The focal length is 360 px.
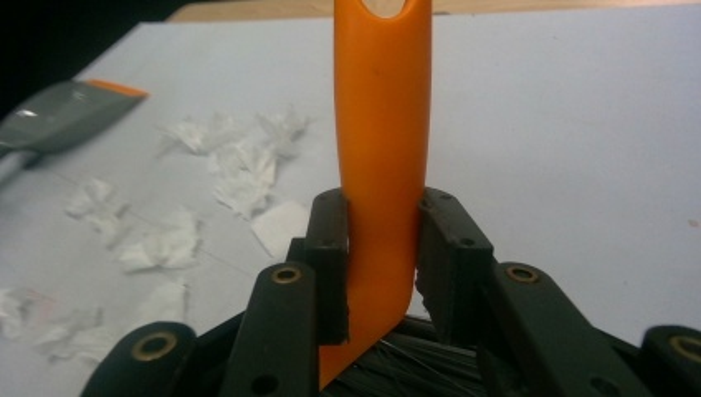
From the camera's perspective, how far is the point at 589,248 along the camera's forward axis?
0.176 meters

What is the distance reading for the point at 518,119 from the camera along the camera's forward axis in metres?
0.238

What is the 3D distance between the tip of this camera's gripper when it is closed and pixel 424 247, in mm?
22

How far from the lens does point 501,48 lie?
287mm

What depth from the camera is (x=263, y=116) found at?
335 mm

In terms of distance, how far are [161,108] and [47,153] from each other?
159 millimetres

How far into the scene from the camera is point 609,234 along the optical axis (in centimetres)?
17.7

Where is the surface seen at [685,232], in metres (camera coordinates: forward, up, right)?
(0.167, -0.015, 0.158)

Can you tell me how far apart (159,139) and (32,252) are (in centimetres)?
15.3

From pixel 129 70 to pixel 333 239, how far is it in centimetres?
58.5

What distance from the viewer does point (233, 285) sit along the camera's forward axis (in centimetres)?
23.2

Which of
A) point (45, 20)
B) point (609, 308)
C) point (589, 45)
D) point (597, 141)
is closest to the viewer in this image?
point (609, 308)

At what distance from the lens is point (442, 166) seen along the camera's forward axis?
235 millimetres

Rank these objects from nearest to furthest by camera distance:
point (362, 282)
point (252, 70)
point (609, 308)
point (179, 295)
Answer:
point (362, 282), point (609, 308), point (179, 295), point (252, 70)

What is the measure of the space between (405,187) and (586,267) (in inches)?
5.19

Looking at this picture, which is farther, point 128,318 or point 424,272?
point 128,318

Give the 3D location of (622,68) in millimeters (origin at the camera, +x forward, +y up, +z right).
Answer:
(236, 87, 181)

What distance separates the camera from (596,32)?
264 mm

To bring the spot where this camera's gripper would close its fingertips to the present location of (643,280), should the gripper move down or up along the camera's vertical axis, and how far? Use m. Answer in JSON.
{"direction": "down", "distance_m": 0.028}

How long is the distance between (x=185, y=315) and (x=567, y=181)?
244 millimetres

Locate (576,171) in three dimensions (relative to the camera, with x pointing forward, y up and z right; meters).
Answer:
(0.202, 0.016, 0.129)

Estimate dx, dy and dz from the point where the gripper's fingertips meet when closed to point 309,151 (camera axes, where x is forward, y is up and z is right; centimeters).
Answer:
(17.4, 4.6, -4.0)

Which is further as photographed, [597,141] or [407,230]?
[597,141]

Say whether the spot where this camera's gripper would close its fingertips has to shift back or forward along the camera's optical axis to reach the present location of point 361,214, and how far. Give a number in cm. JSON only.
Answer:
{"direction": "back", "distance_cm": 1.8}

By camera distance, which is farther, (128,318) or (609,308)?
(128,318)

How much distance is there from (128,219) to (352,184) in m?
0.294

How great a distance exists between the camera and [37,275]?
1.010 ft
